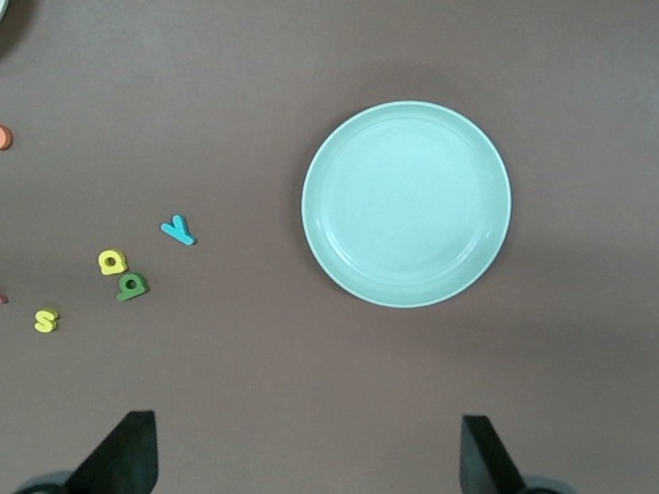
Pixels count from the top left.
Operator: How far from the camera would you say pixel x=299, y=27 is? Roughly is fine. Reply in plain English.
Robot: Pixel x=299, y=27 appears at a camera distance of 49 cm.
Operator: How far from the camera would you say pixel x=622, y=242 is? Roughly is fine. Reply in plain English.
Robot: Pixel x=622, y=242 appears at a camera distance of 51 cm.
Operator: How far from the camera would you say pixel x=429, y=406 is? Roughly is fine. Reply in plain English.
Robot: Pixel x=429, y=406 appears at a camera distance of 56 cm.
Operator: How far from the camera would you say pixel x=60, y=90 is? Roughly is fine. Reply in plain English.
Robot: Pixel x=60, y=90 appears at a camera distance of 51 cm.
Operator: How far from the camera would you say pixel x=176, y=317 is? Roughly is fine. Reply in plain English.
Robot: Pixel x=176, y=317 appears at a camera distance of 56 cm.
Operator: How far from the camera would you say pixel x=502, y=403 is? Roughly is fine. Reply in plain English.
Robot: Pixel x=502, y=403 appears at a camera distance of 56 cm.
